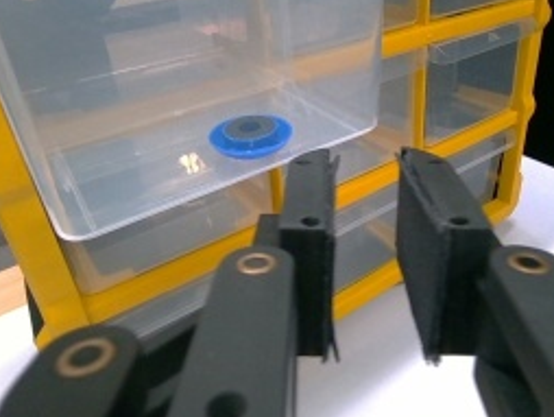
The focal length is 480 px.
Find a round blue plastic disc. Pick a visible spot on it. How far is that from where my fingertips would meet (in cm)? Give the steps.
Where the fingertips would meet: at (357, 193), depth ~ 11.4 cm
Round blue plastic disc: at (249, 136), depth ~ 15.1 cm
Forward = object depth - fingertip depth = 15.1 - 11.4 = 3.7 cm
Right of the fingertips ~ -3.1 cm
Down from the fingertips ~ -1.6 cm
Distance = sqrt(forward**2 + right**2 + down**2) = sqrt(3.7**2 + (-3.1)**2 + (-1.6)**2) = 5.1 cm
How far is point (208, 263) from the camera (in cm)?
27.0
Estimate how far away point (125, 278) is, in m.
0.247
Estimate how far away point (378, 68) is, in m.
0.170
